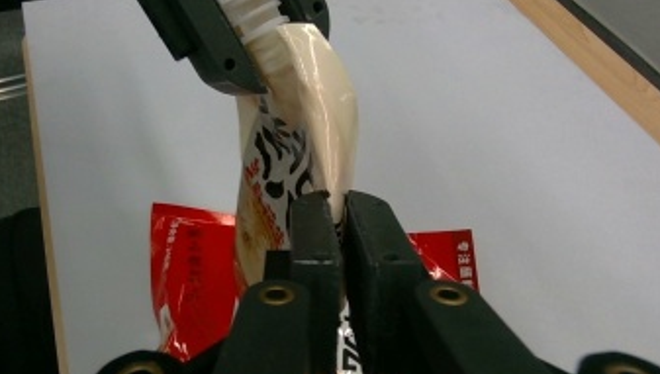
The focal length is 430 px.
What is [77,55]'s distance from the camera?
0.382 meters

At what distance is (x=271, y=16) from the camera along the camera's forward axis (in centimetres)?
8.9

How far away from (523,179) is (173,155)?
0.285m

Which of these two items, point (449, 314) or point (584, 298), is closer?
point (449, 314)

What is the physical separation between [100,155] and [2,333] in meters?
0.164

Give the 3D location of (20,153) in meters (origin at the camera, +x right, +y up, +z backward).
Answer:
(-0.784, 0.085, -1.019)

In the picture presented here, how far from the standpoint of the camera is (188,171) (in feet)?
1.070

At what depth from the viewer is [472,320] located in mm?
62

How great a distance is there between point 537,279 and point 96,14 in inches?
18.25

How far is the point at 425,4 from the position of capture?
481mm

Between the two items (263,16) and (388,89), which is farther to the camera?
(388,89)

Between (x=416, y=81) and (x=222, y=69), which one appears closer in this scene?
(x=222, y=69)

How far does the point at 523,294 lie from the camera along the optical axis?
30.2 centimetres

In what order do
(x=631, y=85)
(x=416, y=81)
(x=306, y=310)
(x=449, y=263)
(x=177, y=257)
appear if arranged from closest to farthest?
1. (x=306, y=310)
2. (x=177, y=257)
3. (x=449, y=263)
4. (x=416, y=81)
5. (x=631, y=85)

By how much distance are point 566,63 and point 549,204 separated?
182mm

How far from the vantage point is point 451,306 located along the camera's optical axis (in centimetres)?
6.5

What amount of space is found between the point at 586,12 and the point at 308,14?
1.681 meters

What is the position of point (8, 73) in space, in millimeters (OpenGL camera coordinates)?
(-927, 329, -1164)

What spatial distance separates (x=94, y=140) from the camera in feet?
1.090

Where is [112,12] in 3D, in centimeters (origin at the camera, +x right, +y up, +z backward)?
(-22.1, 17.7, -42.0)

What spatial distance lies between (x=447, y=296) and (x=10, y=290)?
0.403 m

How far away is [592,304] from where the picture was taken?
0.303 m

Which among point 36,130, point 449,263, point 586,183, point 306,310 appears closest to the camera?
point 306,310
